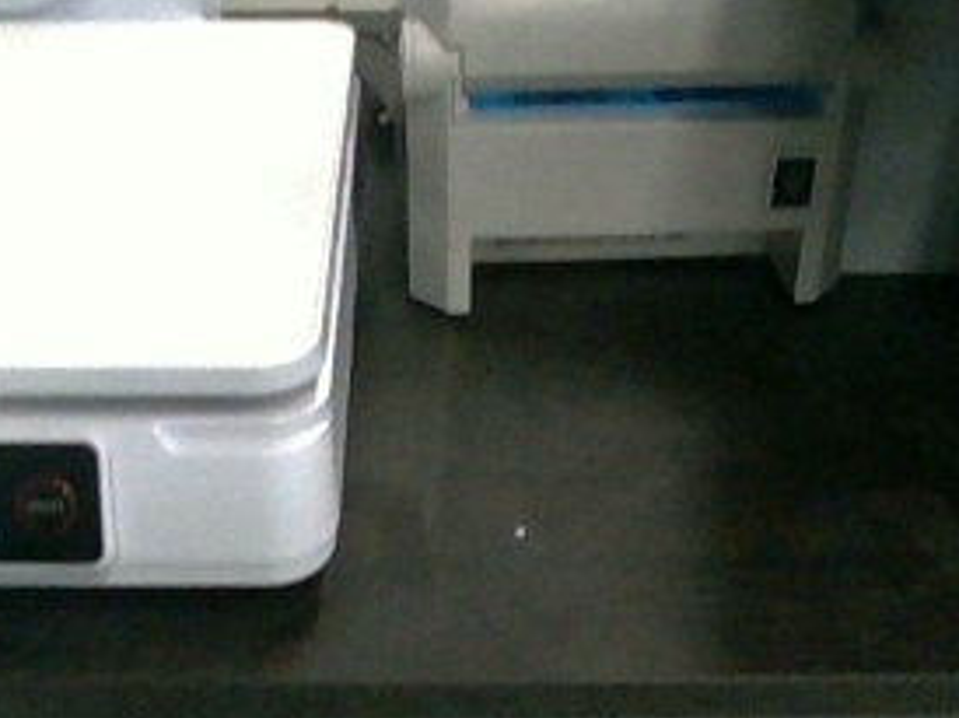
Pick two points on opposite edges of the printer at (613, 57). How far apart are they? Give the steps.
Actual span ~ 16.2 cm
Endpoints: (401, 64), (852, 50)
Span in the image = sqrt((852 - 401)**2 + (64 - 50)**2) = 451 px
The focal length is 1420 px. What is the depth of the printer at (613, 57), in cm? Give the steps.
Distance from the camera = focal length * actual span / span in the image = 1420 * 16.2 / 451 = 51.0 cm
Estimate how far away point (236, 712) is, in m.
0.394
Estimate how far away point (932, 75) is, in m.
0.526
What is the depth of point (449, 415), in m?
0.506
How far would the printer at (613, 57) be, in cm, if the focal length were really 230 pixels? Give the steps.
Distance from the camera = focal length * actual span / span in the image = 230 * 16.2 / 451 = 8.3 cm
